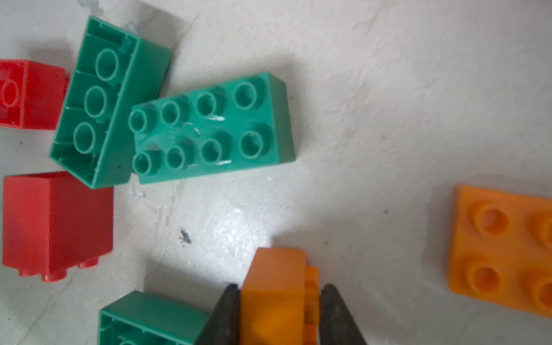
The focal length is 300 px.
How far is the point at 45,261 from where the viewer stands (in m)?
0.135

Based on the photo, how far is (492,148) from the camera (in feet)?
0.325

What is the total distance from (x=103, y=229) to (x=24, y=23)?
0.131 meters

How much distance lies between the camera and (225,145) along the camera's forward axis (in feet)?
0.360

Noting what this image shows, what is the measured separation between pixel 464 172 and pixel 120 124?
13.4cm

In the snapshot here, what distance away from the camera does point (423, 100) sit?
0.343ft

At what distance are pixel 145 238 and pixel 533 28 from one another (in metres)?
0.175

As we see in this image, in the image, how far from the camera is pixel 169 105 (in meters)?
0.118

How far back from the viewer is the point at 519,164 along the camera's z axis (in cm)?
9.7

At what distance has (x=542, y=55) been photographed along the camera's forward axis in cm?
9.1

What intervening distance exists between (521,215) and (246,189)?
0.313 feet

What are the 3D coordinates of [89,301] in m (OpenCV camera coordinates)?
(-0.099, 0.063, 0.171)

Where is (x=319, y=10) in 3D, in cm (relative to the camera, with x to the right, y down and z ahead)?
(1.7, -6.1, 11.4)

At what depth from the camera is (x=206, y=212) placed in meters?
0.141

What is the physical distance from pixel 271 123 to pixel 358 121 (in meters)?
0.034

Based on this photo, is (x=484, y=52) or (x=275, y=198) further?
(x=275, y=198)

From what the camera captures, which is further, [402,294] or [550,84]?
[402,294]

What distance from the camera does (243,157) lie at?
0.111 meters

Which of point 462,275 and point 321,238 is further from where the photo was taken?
point 321,238

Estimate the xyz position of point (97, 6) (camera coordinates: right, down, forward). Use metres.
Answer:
(-0.096, -0.084, 0.156)
